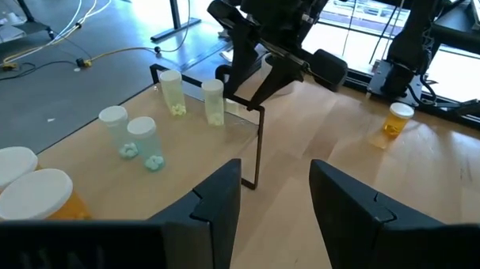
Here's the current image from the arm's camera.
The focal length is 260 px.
Which way to the white cap at pixel (36, 195) from the tool tip, left or right? Answer in JSON.

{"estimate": "left"}

What distance separates the white cap at pixel (36, 195) from the camera, in centimeters? Answer in JSON.

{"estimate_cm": 19.2}

